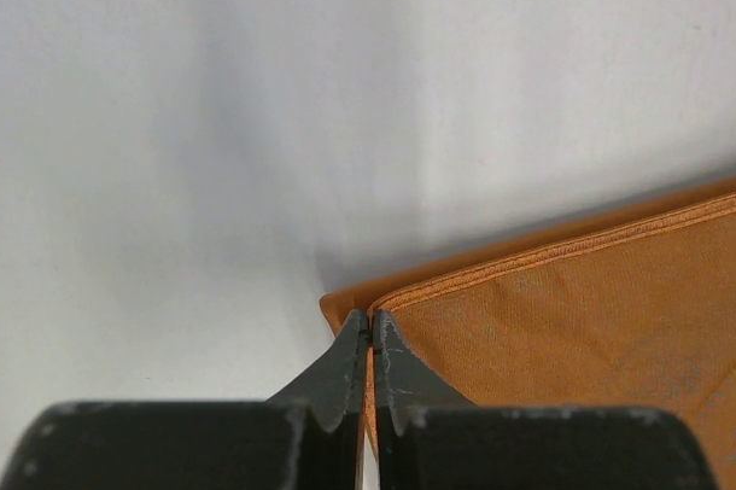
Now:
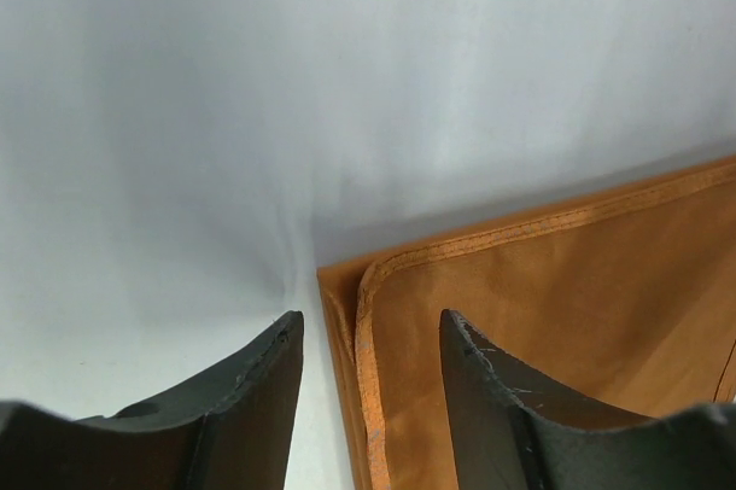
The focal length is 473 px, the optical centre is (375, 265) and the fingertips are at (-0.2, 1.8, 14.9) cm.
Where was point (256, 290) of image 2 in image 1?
[267, 313]
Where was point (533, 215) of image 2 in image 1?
[530, 246]
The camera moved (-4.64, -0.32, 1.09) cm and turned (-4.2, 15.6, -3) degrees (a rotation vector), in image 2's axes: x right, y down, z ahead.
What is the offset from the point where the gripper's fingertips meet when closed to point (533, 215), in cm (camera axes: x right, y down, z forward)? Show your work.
In image 1: (530, 246)
Lens distortion: small
Corrected for the turn = (530, 246) rotated by (4.2, -15.6, 3) degrees = (398, 217)
Parallax in x = 398 - 533 = -135 px
Pixels from centre = 398 - 375 = 23 px
Depth = (focal length * move right - pixels from centre * move ahead) / parallax = (473 * (-4.64) - 23 * 1.09) / (-135) = (-2194.72 - 25.07) / (-135) = -2219.79 / (-135) = 16.4 cm
Right of the camera = (x - centre x) * depth / focal length = (533 - 375) * 16.4 / 473 = 5.5 cm
Down from the camera = (y - centre y) * depth / focal length = (215 - 265) * 16.4 / 473 = -1.7 cm
Offset = (right, down, depth) - fingertips = (5.5, -1.7, 16.4) - (-0.2, 1.8, 14.9) = (5.7, -3.5, 1.5) cm
Between the fingers? no
